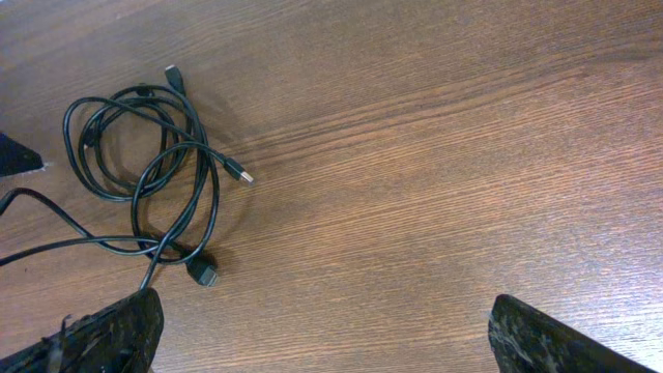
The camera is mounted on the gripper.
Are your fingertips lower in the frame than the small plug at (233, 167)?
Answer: Yes.
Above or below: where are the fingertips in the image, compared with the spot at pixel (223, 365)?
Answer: In the image, the fingertips are above the spot at pixel (223, 365).
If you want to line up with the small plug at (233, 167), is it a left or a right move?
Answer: For the small plug at (233, 167), it's left.
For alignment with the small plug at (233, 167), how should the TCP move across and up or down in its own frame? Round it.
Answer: It's 0.09 m to the left and 0.05 m down in the gripper's frame.
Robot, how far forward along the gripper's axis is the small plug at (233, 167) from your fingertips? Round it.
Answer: Approx. 0.23 m.
